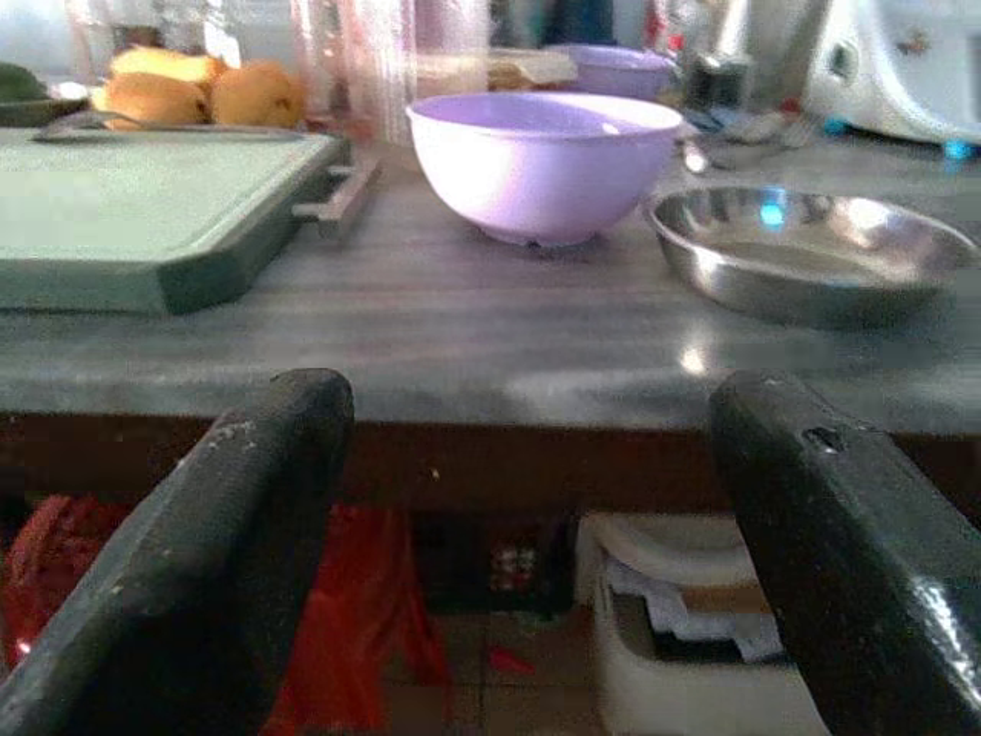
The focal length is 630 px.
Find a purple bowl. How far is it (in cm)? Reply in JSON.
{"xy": [540, 167], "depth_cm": 27.9}
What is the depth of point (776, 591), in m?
0.080
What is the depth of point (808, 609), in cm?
7.2
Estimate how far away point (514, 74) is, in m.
0.528
